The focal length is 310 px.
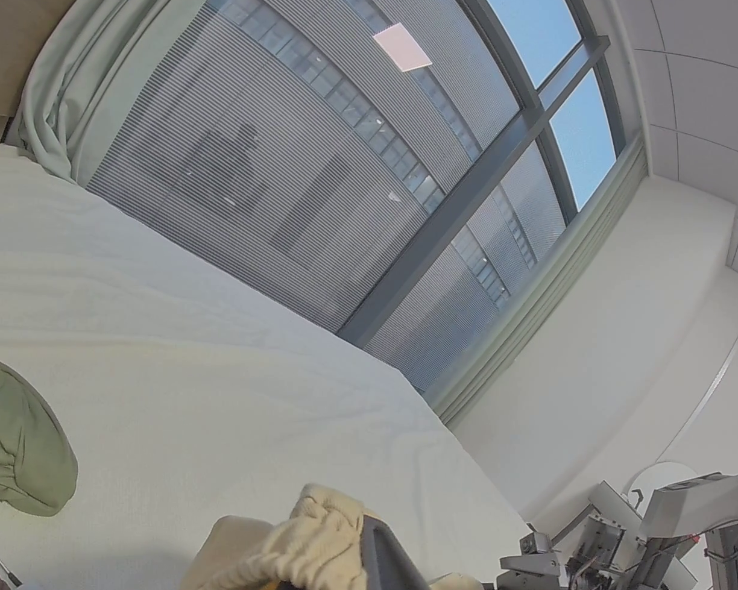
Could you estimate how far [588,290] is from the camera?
1992 millimetres

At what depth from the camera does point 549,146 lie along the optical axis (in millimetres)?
1600

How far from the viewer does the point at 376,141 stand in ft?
4.243

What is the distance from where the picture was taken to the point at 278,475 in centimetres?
35.8

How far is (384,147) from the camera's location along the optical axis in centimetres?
132.2

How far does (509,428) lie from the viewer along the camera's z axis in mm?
1878

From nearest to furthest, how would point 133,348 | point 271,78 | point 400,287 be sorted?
1. point 133,348
2. point 271,78
3. point 400,287

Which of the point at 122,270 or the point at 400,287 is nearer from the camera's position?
the point at 122,270

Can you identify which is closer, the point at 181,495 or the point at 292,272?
the point at 181,495

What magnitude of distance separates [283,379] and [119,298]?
35.4 cm

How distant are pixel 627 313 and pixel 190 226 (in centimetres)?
254.2

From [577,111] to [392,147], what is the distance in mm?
1323

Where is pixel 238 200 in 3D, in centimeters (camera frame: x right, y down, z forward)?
(-48.2, -36.9, 112.5)

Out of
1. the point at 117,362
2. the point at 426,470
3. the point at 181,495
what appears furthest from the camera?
the point at 426,470

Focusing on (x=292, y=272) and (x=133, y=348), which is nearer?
(x=133, y=348)

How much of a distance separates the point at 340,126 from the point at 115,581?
54.52 inches

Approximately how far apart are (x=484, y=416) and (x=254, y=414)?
1939 mm

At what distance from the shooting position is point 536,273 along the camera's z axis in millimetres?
1829

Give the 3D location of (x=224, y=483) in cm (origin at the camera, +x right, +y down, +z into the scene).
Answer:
(-16.2, 20.6, 28.5)

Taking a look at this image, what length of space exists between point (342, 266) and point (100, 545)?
136.7cm

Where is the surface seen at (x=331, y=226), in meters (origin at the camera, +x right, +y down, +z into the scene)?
(-0.157, -0.299, 1.359)

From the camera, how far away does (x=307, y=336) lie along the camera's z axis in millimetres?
1045

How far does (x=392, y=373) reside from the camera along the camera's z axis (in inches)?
58.67
